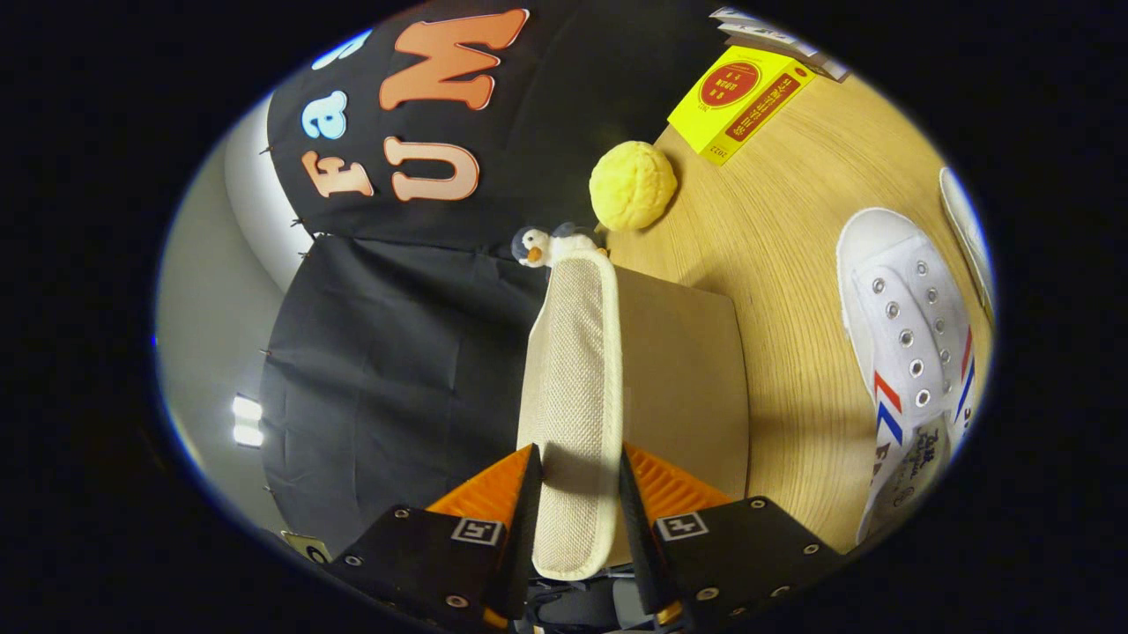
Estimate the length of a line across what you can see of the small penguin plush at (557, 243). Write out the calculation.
Actual span ≈ 18.5 cm
Edge pixels: (511, 249), (595, 240)
Span in the image = √((595 - 511)² + (249 - 240)²) = 84 px
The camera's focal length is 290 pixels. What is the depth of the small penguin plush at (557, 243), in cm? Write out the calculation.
Depth = focal length · actual span / span in the image = 290 · 18.5 / 84 = 63.9 cm
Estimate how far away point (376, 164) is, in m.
0.591
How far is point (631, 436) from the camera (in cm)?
15.4
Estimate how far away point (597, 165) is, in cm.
39.2
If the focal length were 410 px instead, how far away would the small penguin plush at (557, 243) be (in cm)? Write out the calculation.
Depth = focal length · actual span / span in the image = 410 · 18.5 / 84 = 90.3 cm
